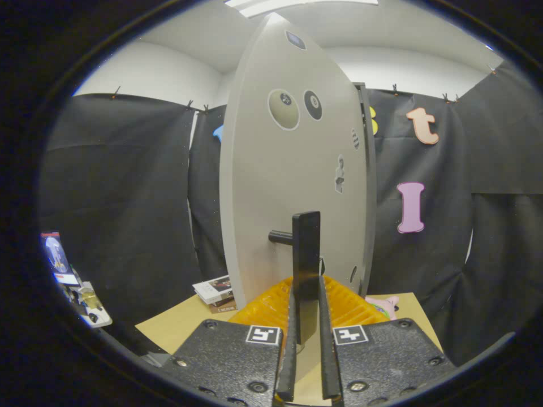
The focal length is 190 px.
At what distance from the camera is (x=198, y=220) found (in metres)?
1.34

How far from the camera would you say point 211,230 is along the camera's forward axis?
4.278 ft

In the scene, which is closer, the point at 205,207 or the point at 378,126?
the point at 378,126

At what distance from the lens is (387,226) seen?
0.86 metres

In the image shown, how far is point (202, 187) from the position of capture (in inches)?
51.85

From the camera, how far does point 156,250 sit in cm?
103.2

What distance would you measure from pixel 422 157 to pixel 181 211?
1.59 meters

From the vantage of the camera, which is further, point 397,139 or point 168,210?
point 168,210

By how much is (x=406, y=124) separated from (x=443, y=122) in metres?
0.28

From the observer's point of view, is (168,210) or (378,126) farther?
(168,210)

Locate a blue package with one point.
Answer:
(56, 255)

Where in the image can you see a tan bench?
[177, 325]

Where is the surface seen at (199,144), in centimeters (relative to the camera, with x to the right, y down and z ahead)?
(-58.5, -52.3, 132.3)

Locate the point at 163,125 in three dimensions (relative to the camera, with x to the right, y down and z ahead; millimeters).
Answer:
(-801, -634, 1046)

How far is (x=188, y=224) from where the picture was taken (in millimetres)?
1271

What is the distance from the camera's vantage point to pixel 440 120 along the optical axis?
647 millimetres

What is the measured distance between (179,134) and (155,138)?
0.20 meters

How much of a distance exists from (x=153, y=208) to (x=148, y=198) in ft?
0.27

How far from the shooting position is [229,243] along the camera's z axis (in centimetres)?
11.6
